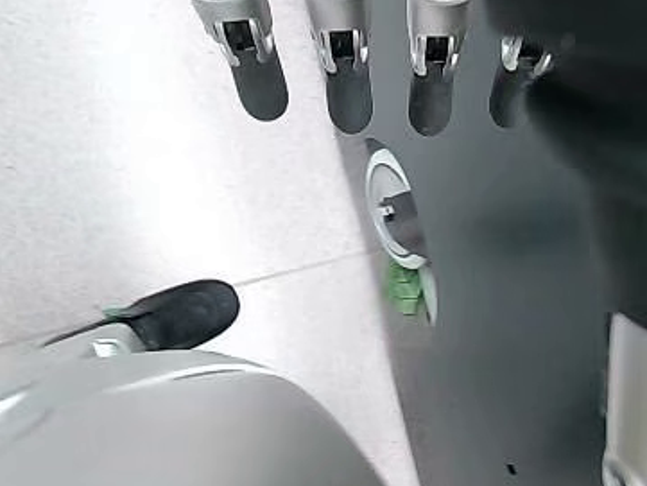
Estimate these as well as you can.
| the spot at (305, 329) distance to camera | 68.4 centimeters |
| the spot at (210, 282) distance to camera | 65.4 centimeters |
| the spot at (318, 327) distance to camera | 68.9 centimeters |
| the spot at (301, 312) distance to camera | 68.7 centimeters |
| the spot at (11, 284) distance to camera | 62.7 centimeters |
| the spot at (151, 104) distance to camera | 68.0 centimeters |
